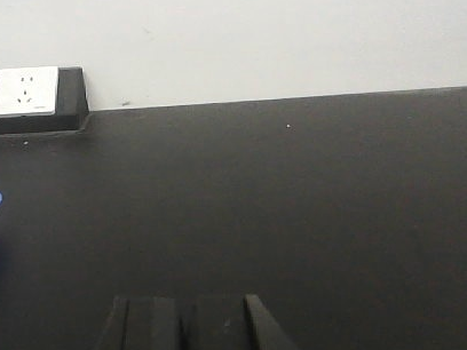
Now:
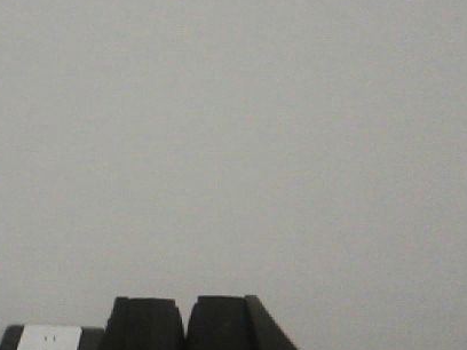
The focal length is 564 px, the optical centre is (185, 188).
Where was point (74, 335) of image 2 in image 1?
[52, 74]
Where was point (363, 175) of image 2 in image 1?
out of view
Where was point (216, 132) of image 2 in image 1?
out of view
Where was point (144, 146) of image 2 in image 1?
out of view
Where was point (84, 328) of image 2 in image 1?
[61, 69]
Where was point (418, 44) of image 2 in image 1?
out of view
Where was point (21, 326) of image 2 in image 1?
out of view
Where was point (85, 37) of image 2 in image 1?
out of view
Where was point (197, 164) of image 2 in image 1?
out of view
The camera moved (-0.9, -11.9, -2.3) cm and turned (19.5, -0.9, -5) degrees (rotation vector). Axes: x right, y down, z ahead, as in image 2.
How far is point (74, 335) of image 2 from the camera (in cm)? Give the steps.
Same point in image 1: (52, 74)
Lens distortion: small
Without the rotation = (52, 74) rotated by (-19.5, 0.9, 5) degrees = (65, 257)
Shift in y = 257 - 335 = -78 px
Pixels from centre = 257 - 188 = 69 px
Depth = (focal length · move down - pixels from centre · move ahead) / shift = (564 · (-11.9) - 69 · (-2.3)) / (-78) = (-6711.6 - (-158.7)) / (-78) = -6552.9 / (-78) = 84.0 cm
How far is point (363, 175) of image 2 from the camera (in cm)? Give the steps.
Same point in image 1: out of view, so can't triangulate
Depth ≈ 85.1 cm
